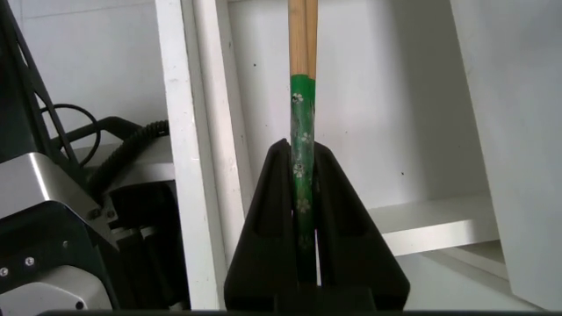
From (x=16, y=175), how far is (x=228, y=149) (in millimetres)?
209

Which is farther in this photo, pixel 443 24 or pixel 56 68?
pixel 56 68

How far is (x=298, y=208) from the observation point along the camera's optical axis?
4.09 inches

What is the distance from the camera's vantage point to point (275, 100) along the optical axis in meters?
0.358

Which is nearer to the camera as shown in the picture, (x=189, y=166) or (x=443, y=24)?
(x=189, y=166)

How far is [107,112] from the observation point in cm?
75.4

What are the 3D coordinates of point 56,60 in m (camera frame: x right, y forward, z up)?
(-0.604, 0.770, 0.273)

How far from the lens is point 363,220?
92 millimetres

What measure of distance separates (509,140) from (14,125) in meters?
0.396

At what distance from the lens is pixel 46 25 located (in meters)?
0.779

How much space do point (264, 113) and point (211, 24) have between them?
0.146 metres

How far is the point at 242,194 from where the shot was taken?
224mm

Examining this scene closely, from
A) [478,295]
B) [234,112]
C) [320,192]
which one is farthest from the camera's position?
[234,112]

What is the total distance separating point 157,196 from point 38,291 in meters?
0.252

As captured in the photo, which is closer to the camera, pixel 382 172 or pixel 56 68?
pixel 382 172

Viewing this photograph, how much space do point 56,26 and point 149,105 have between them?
1.164 feet

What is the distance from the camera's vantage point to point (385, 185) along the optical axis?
1.130 feet

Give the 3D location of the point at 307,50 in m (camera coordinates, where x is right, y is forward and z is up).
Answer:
(0.012, 0.112, 0.043)

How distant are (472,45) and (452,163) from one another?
21.4 cm

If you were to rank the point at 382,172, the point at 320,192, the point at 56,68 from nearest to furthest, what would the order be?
the point at 320,192 < the point at 382,172 < the point at 56,68

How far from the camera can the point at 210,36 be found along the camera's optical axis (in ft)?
0.735

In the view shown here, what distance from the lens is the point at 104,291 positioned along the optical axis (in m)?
0.279

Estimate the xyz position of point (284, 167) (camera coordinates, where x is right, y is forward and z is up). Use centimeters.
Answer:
(0.2, 11.1, -0.3)
